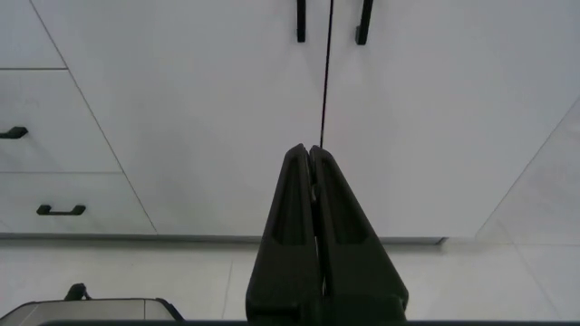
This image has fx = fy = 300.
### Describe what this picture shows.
A black two-fingered gripper points toward white cabinet doors and drawers with black handles, above a pale tiled floor, with part of a rounded light-topped object at the lower left.

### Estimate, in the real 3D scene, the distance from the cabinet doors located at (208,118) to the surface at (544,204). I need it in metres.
0.938

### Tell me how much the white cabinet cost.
The photo can't show what the cabinet cost, so I can't tell.

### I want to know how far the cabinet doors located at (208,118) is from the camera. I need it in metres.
0.470

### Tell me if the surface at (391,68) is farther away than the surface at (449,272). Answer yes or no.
no

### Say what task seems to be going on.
Perhaps approaching a cabinet to open it, but it's unclear.

